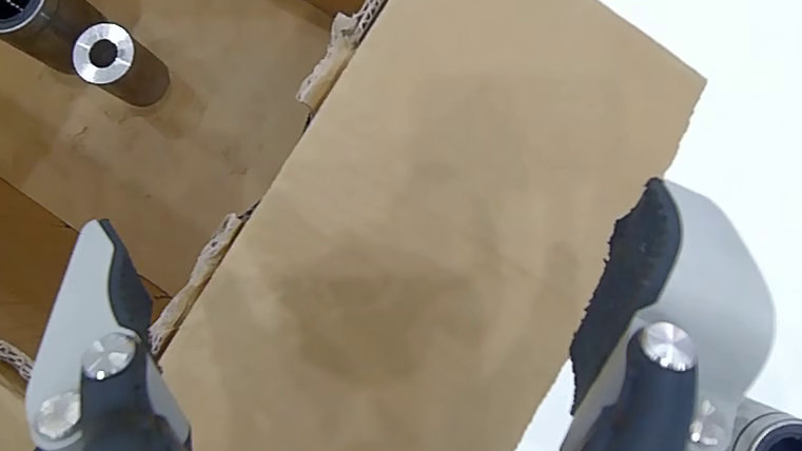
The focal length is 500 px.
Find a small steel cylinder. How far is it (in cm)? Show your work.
Position in the image: (105, 58)
Edges: (108, 90), (133, 40)
Size in the image = sqrt((133 - 108)^2 + (90 - 40)^2) = 56 px
Actual size ≈ 3.3 cm
Depth = focal length * actual size / size in the image = 500 * 3.3 / 56 = 29.5 cm
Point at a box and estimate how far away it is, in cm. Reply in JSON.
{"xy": [392, 154], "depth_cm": 18.0}
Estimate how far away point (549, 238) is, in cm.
17.7
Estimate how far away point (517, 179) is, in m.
0.179
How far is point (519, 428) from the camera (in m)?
0.171
